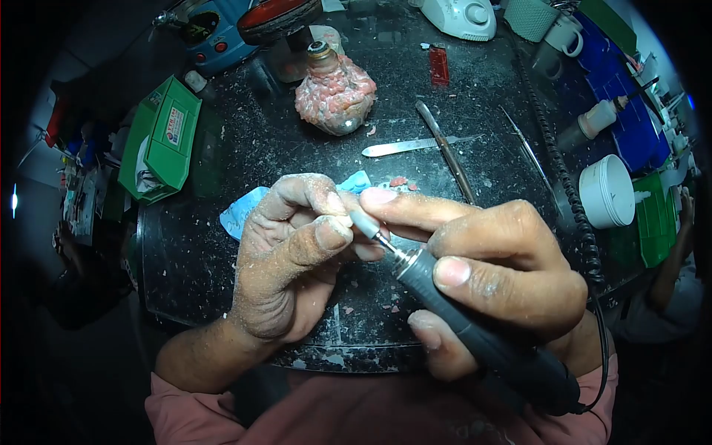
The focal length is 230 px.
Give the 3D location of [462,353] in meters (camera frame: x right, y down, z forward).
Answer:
(0.041, 0.052, 0.076)

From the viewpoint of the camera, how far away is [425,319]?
3.13 inches

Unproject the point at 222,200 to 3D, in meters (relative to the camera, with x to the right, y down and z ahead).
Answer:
(-0.172, -0.031, 0.243)

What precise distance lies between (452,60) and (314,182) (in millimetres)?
290

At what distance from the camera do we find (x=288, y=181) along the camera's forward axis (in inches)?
4.54

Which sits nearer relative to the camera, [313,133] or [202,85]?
[313,133]

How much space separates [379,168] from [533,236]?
184mm

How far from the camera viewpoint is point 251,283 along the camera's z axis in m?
0.11

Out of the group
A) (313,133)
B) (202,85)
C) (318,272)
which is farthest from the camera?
(202,85)

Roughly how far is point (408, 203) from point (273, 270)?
73 mm

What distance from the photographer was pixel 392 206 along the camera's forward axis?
9.2 cm

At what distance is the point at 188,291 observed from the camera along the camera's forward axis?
0.766 ft

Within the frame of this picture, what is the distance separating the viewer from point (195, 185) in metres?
0.25

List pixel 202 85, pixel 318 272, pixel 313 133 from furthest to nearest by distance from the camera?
1. pixel 202 85
2. pixel 313 133
3. pixel 318 272

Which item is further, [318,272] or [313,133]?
[313,133]

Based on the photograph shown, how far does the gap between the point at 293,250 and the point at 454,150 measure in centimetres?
19.8

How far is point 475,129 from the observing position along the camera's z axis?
8.80 inches

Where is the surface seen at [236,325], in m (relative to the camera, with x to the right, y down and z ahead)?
(-0.094, 0.075, 0.141)

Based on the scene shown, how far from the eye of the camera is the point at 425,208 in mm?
92

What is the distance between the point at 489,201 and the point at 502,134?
0.09 m

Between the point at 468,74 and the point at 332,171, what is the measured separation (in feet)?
0.75

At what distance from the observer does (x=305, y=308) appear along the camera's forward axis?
154 millimetres
